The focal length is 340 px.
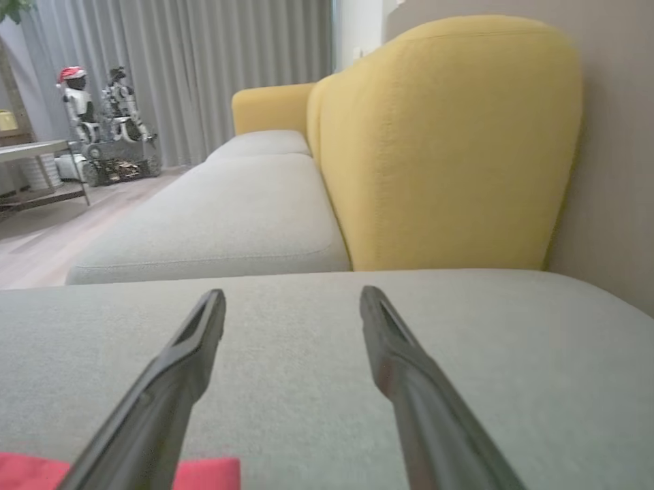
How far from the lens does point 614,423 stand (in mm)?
237

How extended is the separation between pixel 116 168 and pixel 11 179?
81.8 cm

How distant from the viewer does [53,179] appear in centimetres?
283.2

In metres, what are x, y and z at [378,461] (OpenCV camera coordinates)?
(0.033, 0.136, 0.203)

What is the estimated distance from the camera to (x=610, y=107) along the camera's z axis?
49.1 centimetres

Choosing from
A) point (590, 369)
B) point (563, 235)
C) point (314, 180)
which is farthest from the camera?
point (314, 180)

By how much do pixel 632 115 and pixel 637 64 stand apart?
0.060 metres

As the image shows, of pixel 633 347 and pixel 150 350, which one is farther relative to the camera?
pixel 633 347

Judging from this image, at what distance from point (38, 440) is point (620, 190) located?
0.690 meters

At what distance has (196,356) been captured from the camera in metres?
0.079

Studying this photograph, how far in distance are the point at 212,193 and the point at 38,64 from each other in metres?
3.877

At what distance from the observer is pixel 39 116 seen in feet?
9.806

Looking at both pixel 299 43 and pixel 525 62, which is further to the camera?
pixel 299 43

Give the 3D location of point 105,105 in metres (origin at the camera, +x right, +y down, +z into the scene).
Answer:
(-2.110, -1.339, 3.052)

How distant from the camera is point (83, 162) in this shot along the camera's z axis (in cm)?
287.6

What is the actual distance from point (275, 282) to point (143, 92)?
151.04 inches

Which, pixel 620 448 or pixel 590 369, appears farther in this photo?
pixel 590 369

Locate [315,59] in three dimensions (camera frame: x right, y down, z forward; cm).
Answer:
(-12.1, -184.2, 347.4)

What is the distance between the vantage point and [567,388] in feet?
0.870

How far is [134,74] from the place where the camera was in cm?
331.2

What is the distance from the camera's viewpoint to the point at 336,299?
0.382 m

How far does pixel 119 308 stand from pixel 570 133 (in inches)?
25.23

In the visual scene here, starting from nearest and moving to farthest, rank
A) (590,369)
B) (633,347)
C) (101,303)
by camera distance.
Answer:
1. (590,369)
2. (633,347)
3. (101,303)
